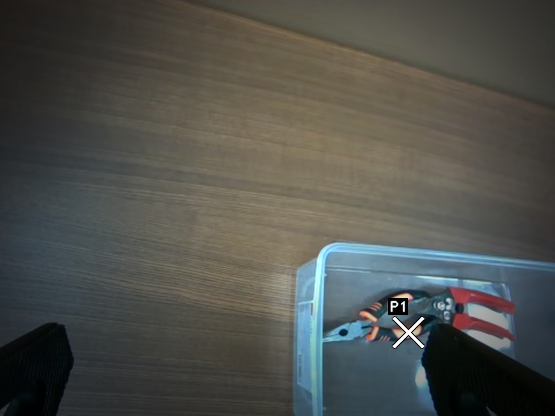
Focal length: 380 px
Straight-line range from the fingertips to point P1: 39.1 cm.
